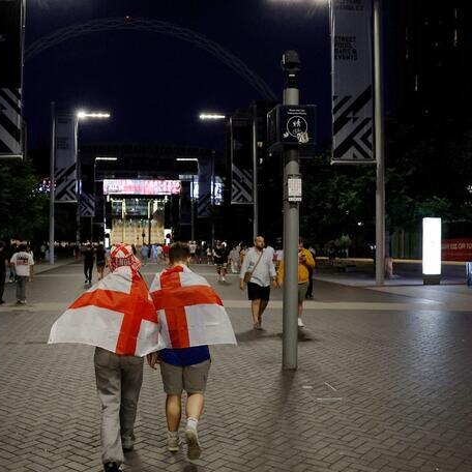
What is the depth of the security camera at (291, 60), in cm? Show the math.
Endpoints: (291, 49), (291, 75)
Physical span ≈ 33.1 cm
Span in the image = 75 − 49 = 26 px
Focal length ≈ 660 px
Depth = focal length × physical span ÷ span in the image = 660 × 33.1 ÷ 26 = 840.2 cm
